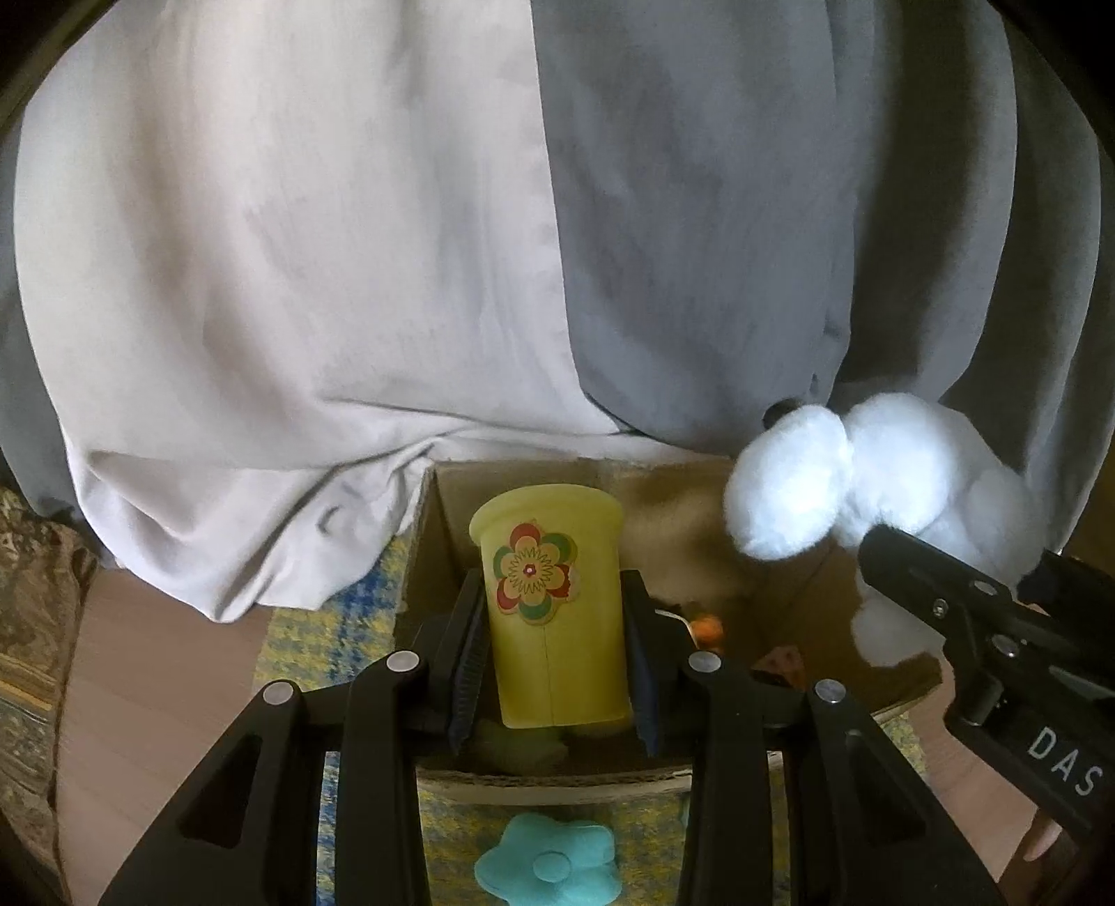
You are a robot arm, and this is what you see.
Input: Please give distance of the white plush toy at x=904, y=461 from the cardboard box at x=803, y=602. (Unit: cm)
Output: Just about 18.7 cm.
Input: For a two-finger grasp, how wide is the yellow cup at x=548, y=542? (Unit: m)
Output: About 0.031 m across.
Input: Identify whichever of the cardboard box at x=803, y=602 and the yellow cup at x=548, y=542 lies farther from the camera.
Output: It would be the cardboard box.
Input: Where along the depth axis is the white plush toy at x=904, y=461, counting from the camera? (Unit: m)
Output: 0.092 m, roughly.
